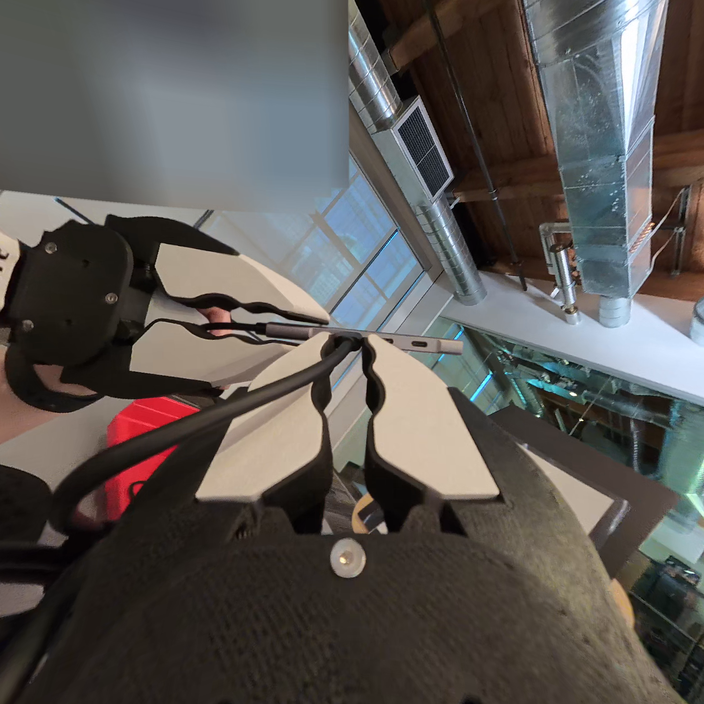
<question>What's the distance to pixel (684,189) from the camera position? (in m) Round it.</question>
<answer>2.0m</answer>
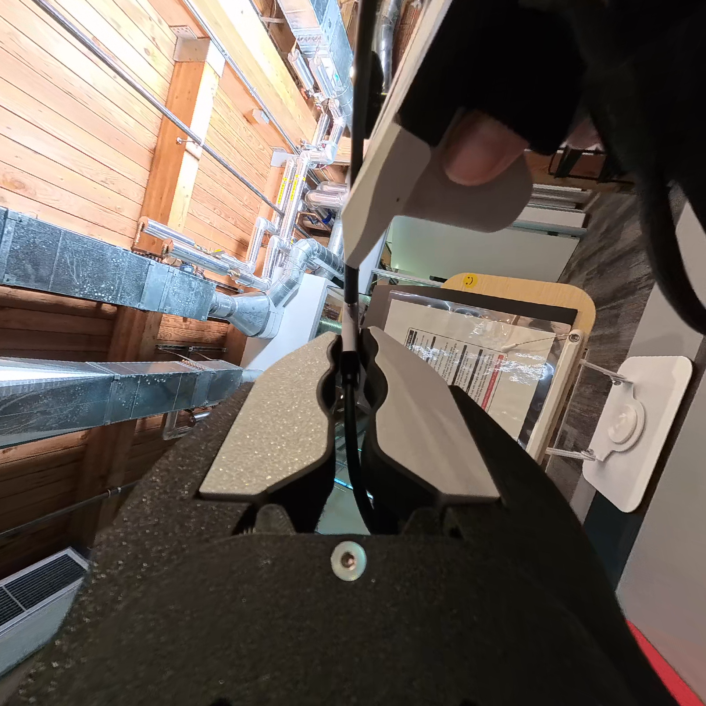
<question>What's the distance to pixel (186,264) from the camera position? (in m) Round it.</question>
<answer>2.1m</answer>
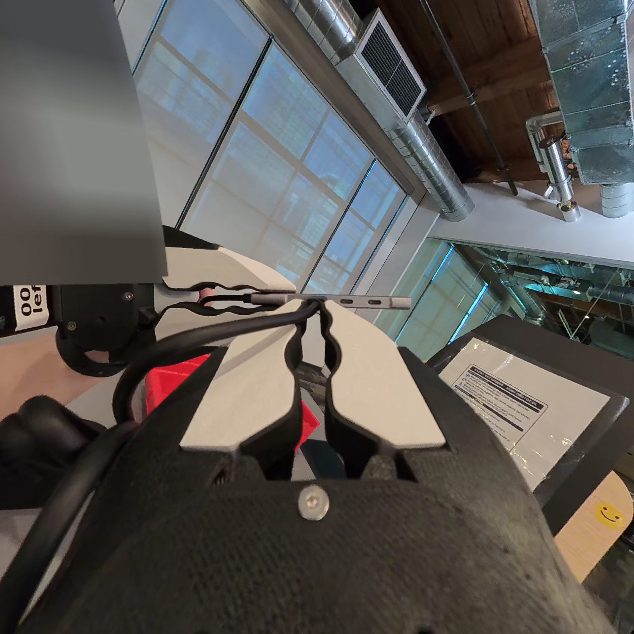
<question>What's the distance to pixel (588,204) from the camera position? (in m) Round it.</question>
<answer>2.4m</answer>
